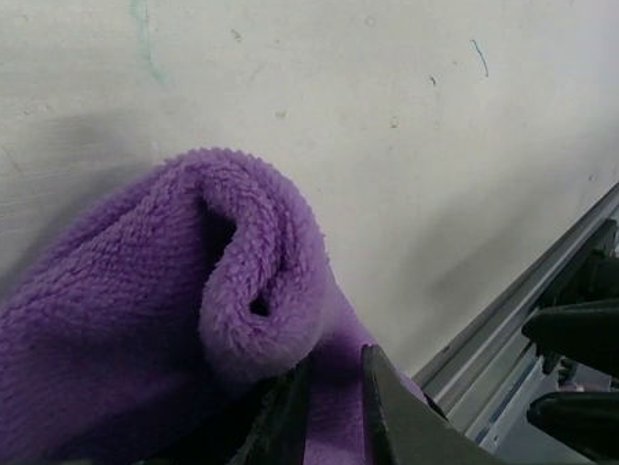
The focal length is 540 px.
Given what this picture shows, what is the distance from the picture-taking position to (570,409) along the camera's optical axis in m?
0.154

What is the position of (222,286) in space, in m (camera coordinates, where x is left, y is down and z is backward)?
(0.016, 0.010, -0.099)

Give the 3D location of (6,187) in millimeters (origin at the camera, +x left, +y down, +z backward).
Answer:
(54, -8, -101)

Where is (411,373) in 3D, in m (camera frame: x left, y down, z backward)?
(-0.047, 0.064, -0.238)

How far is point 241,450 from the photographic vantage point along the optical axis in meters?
0.078

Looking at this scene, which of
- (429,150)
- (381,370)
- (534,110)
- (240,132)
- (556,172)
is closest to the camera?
(381,370)

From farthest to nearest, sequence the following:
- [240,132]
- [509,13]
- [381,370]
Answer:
1. [509,13]
2. [240,132]
3. [381,370]

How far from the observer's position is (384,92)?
18.4 centimetres

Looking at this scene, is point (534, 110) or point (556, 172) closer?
point (534, 110)

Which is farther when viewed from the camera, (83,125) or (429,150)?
(429,150)

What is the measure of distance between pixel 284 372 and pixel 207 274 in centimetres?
2.6

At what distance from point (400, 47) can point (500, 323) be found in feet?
0.635

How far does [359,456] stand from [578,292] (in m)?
0.327

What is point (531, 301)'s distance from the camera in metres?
0.356

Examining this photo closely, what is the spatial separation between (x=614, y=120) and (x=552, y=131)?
18.3 centimetres

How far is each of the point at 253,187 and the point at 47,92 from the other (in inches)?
1.60

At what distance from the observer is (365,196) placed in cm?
18.5

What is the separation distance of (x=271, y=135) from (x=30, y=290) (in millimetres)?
75

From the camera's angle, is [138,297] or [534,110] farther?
[534,110]

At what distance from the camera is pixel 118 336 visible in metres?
0.101

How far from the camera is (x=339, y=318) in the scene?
0.455 feet

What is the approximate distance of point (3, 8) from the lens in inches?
3.82

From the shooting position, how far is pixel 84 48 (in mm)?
108
